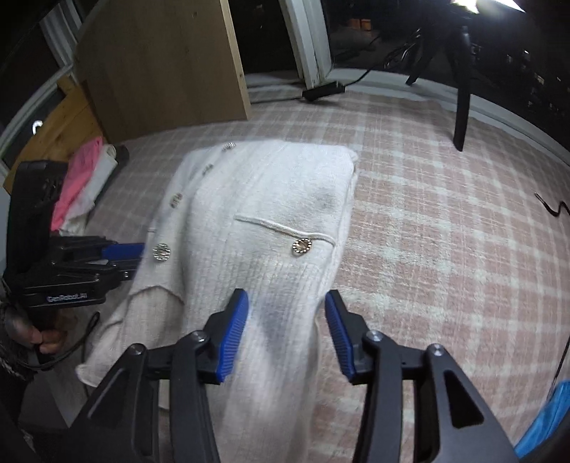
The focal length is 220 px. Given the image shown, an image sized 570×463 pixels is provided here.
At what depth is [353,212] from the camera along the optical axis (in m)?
0.172

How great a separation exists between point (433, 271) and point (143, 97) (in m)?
0.563

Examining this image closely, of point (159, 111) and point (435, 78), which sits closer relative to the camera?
point (435, 78)

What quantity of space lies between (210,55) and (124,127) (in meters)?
0.357

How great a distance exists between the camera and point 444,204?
0.155 m

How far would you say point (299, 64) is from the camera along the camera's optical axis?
295 millimetres

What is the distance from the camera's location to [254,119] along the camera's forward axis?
0.282 m

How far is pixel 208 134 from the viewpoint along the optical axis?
29.1 cm

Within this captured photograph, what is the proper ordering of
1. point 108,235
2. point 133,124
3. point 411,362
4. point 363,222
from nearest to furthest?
point 411,362
point 363,222
point 108,235
point 133,124

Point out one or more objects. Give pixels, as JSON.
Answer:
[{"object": "cardigan", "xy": [270, 213]}, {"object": "gold button", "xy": [302, 245]}]

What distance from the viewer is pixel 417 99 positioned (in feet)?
0.798

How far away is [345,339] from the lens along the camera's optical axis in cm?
7.7

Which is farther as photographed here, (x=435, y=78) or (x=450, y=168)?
(x=435, y=78)

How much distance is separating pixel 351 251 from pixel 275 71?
423 mm

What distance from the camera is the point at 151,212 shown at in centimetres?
23.2

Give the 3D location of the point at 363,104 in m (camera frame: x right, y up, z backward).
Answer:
(0.114, 0.185, -0.251)

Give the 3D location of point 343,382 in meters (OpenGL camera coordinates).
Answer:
(0.039, -0.092, -0.112)

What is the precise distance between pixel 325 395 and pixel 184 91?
0.451 meters
